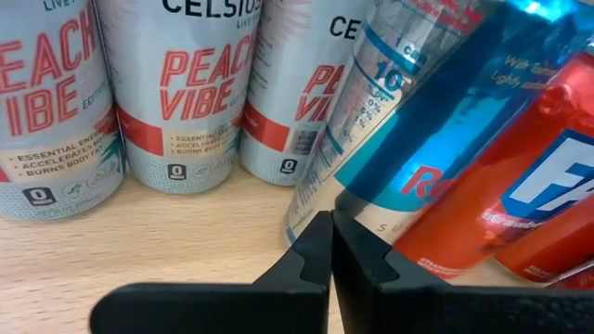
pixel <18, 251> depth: 11.9 cm
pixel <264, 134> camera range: 15.3 cm
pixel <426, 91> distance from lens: 7.5 cm
